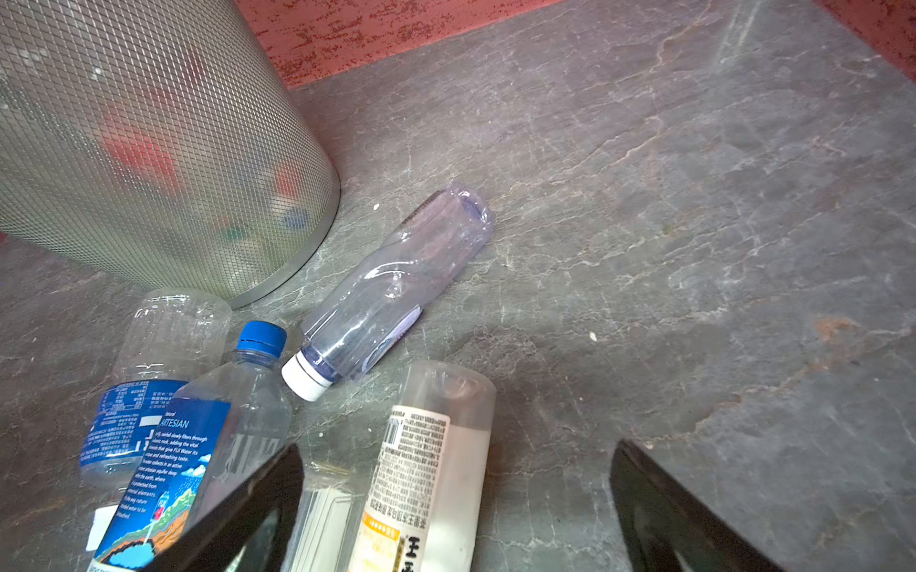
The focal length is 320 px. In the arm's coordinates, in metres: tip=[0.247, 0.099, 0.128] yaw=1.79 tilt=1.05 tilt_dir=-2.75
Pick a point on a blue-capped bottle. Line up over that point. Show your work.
Blue-capped bottle: pixel (224, 425)
Spot straight below the gripper: (507, 476)
Gap right in the image ≈ -0.153 m
Gap up in the image ≈ 0.025 m
Image right, in the arm's axes = (cos(yaw), sin(yaw)) = (cos(1.79), sin(1.79)) = (-0.217, 0.976)
Image up, in the arm's axes = (-sin(yaw), cos(yaw)) = (-0.976, -0.217)
Move = gap right × image right + gap up × image up = -0.153 × (-0.217, 0.976) + 0.025 × (-0.976, -0.217) = (0.009, -0.155) m
New position = tip + move = (0.247, 0.099) + (0.009, -0.155) = (0.256, -0.056) m
Distance to move = √(0.009² + (-0.155)²) = 0.155 m
Lined up before the move (within 0.02 m)? 0.155 ≥ 0.02, so no
